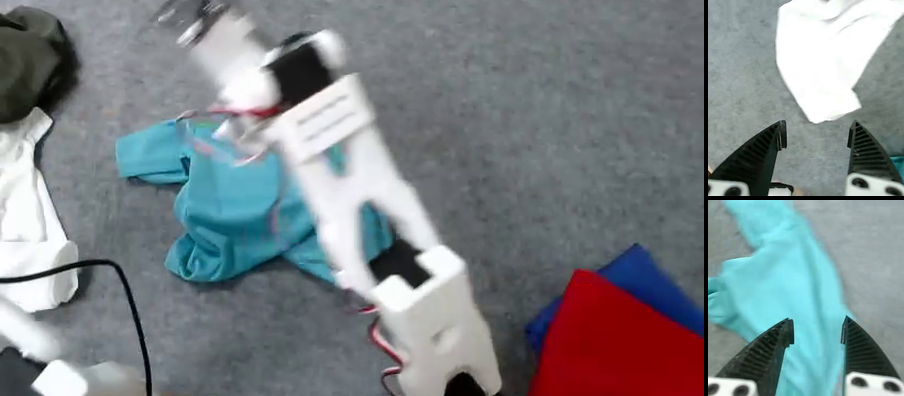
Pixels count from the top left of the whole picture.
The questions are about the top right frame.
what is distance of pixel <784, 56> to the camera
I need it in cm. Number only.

20.1

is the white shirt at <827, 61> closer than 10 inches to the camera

Yep.

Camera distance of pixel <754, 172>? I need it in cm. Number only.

8.4

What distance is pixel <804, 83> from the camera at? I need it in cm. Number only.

21.4

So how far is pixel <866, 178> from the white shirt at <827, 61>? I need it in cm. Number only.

14.1

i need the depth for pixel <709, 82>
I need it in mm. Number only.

225

